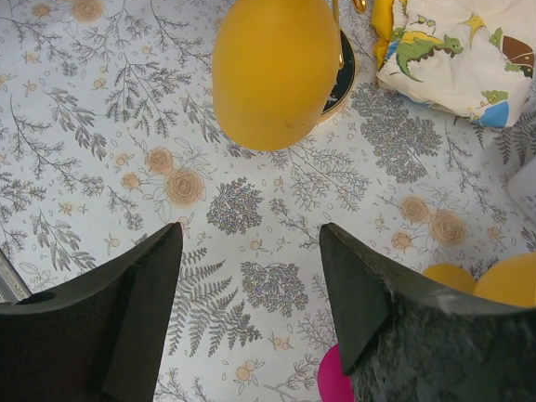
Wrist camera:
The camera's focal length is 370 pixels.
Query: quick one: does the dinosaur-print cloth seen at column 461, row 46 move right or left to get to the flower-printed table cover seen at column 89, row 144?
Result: left
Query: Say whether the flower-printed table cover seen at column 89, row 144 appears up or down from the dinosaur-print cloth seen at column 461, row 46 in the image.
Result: down
